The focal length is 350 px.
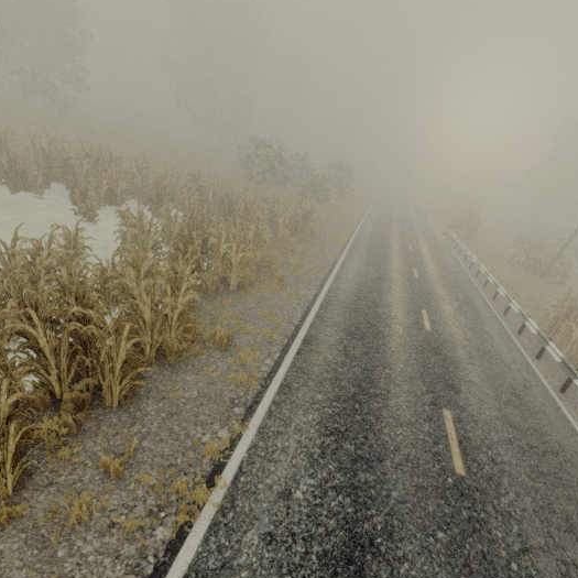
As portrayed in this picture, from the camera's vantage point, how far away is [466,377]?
8.88 metres

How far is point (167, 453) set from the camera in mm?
5232

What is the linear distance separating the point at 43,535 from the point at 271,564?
8.42ft

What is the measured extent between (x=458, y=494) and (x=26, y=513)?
19.4 ft

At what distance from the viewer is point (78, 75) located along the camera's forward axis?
3444cm

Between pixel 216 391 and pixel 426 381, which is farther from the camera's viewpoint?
pixel 426 381

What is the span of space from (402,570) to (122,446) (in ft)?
13.6

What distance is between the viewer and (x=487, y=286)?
64.2 ft

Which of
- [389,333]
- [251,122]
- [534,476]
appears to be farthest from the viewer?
[251,122]

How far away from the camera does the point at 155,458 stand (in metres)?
5.11

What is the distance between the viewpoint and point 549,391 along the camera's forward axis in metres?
9.53

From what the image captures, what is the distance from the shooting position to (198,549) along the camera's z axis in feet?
13.0

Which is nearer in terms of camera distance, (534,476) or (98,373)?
(98,373)

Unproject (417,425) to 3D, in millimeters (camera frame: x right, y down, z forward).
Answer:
(2551, 2707, 6655)

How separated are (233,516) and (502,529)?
13.2 feet

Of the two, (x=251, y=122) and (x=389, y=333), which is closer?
(x=389, y=333)

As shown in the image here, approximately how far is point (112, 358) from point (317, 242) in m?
14.1

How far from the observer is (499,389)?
8.76 meters

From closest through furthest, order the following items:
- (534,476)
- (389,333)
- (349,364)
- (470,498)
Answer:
(470,498)
(534,476)
(349,364)
(389,333)

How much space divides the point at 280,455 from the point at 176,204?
1578 cm
